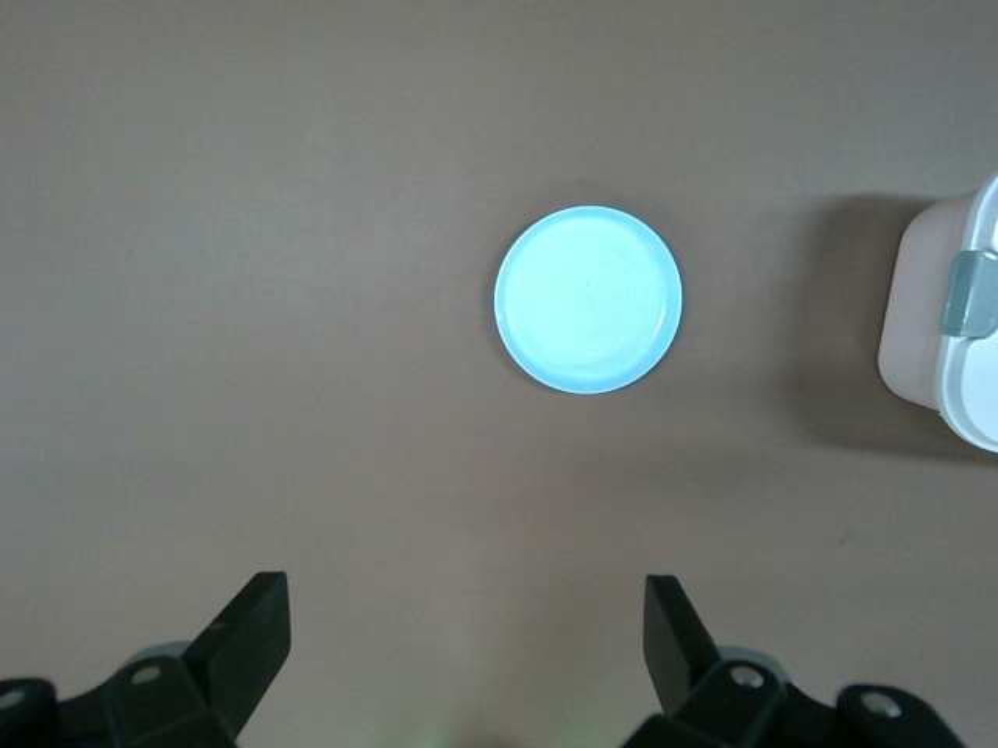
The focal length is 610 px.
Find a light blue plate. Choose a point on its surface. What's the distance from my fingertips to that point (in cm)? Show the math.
Where the fingertips would meet: pixel (466, 609), depth ~ 16.4 cm
Light blue plate: pixel (587, 284), depth ~ 61.4 cm
Forward = object depth - fingertip depth = 61.4 - 16.4 = 45.0 cm
Right of the fingertips ~ 9.5 cm
Down from the fingertips ~ -16.0 cm
Distance = sqrt(forward**2 + right**2 + down**2) = sqrt(45.0**2 + 9.5**2 + (-16.0)**2) = 48.7 cm
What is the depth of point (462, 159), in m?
0.61
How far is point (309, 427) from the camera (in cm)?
65.5
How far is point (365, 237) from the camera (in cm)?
62.5
